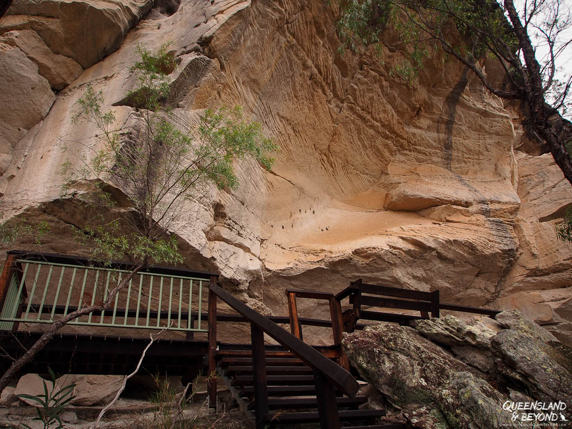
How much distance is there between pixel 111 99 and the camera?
7.68 m

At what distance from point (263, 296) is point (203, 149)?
11.3ft

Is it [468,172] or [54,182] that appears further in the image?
[468,172]

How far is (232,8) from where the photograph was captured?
872 cm

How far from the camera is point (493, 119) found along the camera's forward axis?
500 inches

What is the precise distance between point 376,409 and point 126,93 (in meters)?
6.90

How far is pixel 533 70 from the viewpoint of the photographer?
6.71 meters

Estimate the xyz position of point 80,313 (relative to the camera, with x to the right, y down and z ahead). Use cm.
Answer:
(-172, 83, 327)

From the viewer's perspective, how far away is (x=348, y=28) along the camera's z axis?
33.1ft

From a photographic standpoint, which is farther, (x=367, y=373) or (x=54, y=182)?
(x=54, y=182)

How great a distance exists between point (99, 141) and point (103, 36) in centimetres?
394

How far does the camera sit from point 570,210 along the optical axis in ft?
24.3

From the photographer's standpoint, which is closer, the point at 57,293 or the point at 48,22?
the point at 57,293

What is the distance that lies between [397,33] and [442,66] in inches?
71.1

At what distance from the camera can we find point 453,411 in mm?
2928

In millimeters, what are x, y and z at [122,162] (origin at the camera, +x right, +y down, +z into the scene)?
(-2311, -736, 5488)

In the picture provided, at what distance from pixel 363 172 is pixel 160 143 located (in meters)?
7.10

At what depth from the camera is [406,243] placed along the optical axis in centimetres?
877

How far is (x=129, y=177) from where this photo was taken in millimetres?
5746

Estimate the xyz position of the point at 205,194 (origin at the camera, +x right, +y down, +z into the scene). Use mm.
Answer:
(-1466, -373, 7121)

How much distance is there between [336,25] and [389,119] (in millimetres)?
3226

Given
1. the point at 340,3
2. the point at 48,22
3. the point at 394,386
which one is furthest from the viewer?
the point at 340,3

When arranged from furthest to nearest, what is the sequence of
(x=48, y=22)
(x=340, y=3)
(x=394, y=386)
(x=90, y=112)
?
(x=340, y=3) > (x=48, y=22) > (x=90, y=112) > (x=394, y=386)
